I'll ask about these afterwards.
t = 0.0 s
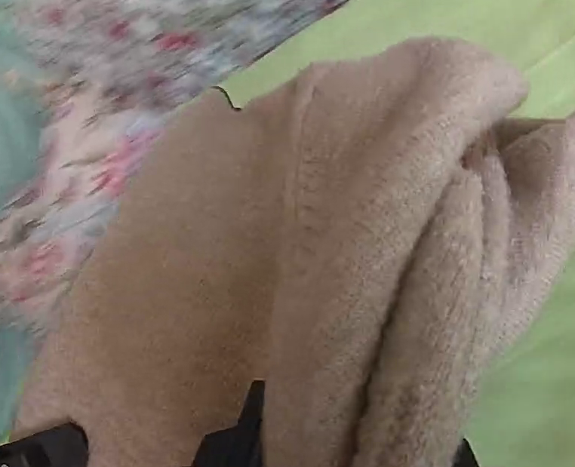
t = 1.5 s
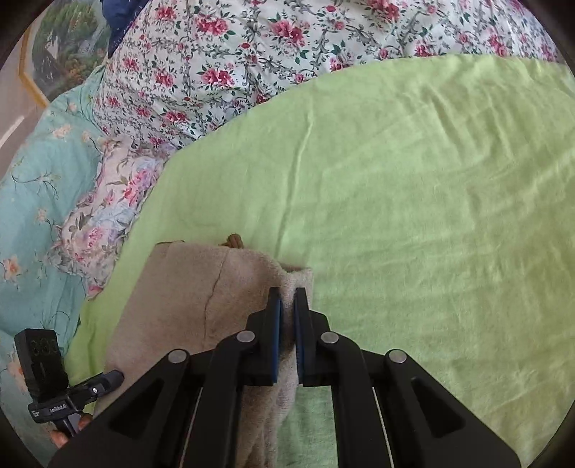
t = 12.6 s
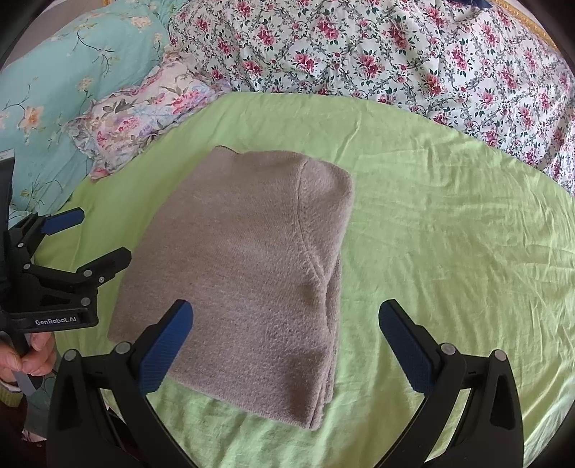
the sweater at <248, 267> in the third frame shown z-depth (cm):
18.6
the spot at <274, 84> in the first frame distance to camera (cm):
41.7
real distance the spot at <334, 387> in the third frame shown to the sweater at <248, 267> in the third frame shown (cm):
13.7
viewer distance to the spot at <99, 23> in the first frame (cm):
53.7
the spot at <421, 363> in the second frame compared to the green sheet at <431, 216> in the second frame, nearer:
spot at <421, 363> in the second frame
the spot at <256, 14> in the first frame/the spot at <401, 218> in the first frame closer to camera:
spot at <401, 218> in the first frame
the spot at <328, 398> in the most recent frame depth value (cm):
15.1
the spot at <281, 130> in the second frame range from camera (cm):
25.3
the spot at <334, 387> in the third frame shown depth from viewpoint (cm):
16.5
